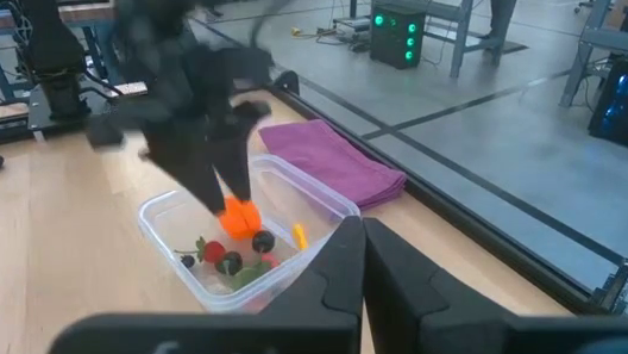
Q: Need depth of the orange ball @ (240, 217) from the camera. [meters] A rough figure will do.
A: 0.41 m
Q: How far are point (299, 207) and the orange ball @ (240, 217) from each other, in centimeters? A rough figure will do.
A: 7 cm
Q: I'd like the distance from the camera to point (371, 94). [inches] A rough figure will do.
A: 118 in
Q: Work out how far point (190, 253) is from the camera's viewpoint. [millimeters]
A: 418 mm
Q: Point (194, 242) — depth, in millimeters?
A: 421 mm
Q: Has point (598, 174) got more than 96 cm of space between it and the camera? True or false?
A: true
